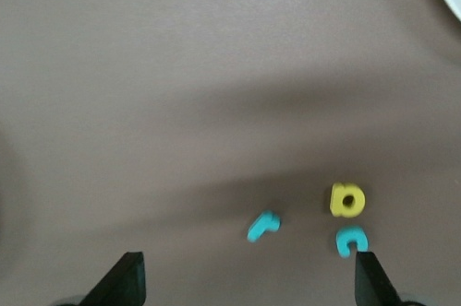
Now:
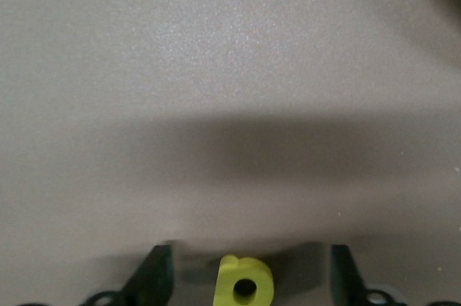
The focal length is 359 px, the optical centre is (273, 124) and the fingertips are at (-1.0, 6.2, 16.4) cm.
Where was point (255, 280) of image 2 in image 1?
[354, 195]
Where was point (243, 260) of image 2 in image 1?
[345, 184]
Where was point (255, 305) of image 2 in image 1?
[355, 209]
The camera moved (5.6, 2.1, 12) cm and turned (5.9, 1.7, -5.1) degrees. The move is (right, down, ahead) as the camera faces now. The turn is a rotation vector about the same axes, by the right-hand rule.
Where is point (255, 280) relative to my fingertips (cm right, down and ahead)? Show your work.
Match in image 1: (354, 195)
Lens distortion: small
Without the rotation = (354, 195) rotated by (-5.9, -1.7, 5.1) degrees = (337, 240)
Parallax in x = 337 - 255 = 82 px
Pixels from centre = 337 - 273 = 64 px
Depth = (focal length · move right - pixels from centre · move ahead) / parallax = (359 · 5.6 - 64 · 12) / 82 = (2010.4 - 768) / 82 = 1242.4 / 82 = 15.2 cm
Right of the camera = (x - centre x) · depth / focal length = (255 - 273) · 15.2 / 359 = -0.8 cm
Down from the camera = (y - centre y) · depth / focal length = (280 - 124) · 15.2 / 359 = 6.6 cm
Offset = (right, down, depth) - fingertips = (-0.8, 6.6, 15.2) - (-1.0, 6.2, 16.4) = (0.2, 0.4, -1.2) cm
Would the fingertips close on that exact spot? yes
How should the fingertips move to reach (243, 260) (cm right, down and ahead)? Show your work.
Match in image 1: (345, 184)
Lens distortion: small
Without the rotation = (345, 184) rotated by (-5.9, -1.7, 5.1) degrees = (328, 228)
Parallax in x = 328 - 243 = 85 px
Pixels from centre = 328 - 273 = 55 px
Depth = (focal length · move right - pixels from centre · move ahead) / parallax = (359 · 5.6 - 55 · 12) / 85 = (2010.4 - 660) / 85 = 1350.4 / 85 = 15.9 cm
Right of the camera = (x - centre x) · depth / focal length = (243 - 273) · 15.9 / 359 = -1.3 cm
Down from the camera = (y - centre y) · depth / focal length = (260 - 124) · 15.9 / 359 = 6.0 cm
Offset = (right, down, depth) - fingertips = (-1.3, 6.0, 15.9) - (-1.0, 6.2, 16.4) = (-0.3, -0.2, -0.5) cm
Would the fingertips close on that exact spot? yes
